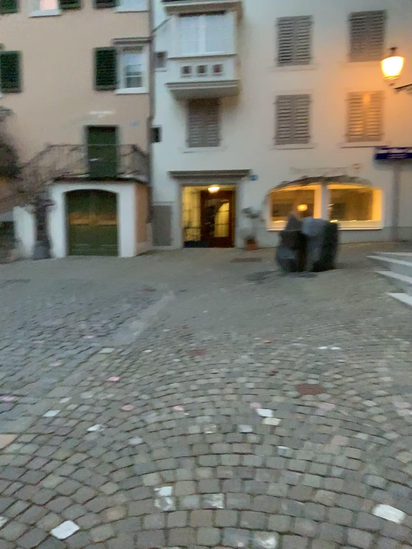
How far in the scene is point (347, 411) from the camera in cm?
280

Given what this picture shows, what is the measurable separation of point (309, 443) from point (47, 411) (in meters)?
1.65

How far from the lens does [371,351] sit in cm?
390

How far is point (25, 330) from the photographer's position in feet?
16.1

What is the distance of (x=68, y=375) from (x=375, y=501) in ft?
8.02

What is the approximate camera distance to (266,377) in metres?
3.42

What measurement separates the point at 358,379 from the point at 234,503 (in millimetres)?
1661

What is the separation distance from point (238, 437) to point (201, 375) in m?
1.02

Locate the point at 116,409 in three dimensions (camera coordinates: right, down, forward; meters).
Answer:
(-0.57, 0.91, 2.93)

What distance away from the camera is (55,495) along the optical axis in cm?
206

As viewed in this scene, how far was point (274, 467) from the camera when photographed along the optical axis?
7.32 feet

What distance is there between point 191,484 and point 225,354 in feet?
6.40

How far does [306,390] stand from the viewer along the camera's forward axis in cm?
315

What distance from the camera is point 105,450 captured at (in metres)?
2.43

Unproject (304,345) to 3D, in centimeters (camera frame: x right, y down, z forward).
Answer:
(91, 70, 417)

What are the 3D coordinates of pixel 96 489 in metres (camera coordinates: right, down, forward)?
(-0.50, 1.02, 2.10)

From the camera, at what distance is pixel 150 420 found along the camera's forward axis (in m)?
2.76
